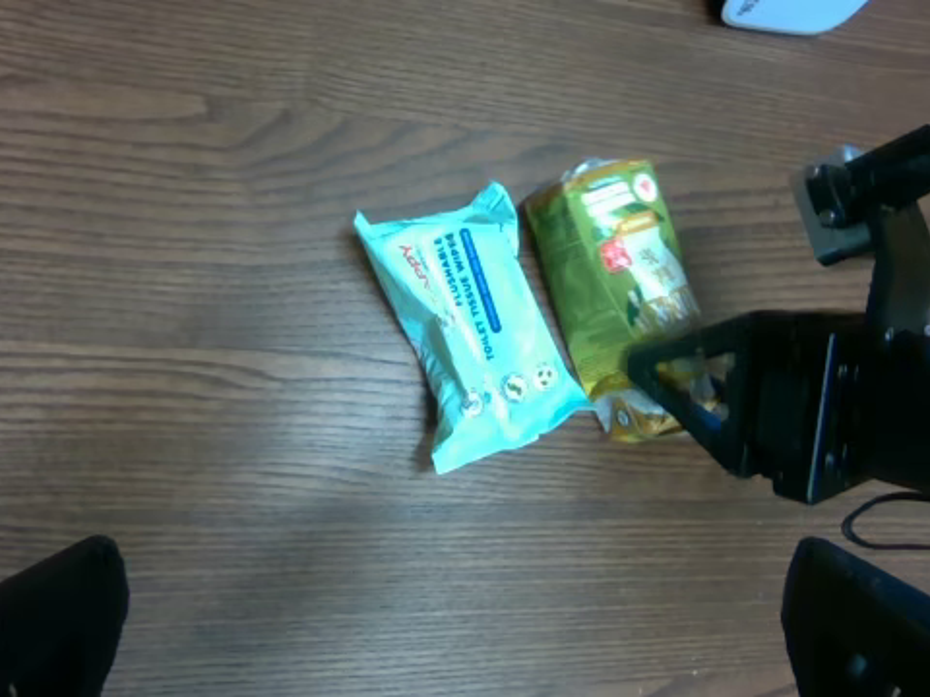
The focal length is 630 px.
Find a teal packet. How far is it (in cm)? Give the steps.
Location: (508, 393)
Edge pixels: (438, 213), (516, 448)
Apparent size = √((516 - 438)² + (448 - 213)²) = 248 px
Real size ≈ 11.5 cm
Depth = focal length · real size / apparent size = 630 · 11.5 / 248 = 29.2 cm
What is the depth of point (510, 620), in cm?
30.5
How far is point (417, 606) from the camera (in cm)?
29.5
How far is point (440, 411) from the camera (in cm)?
28.8
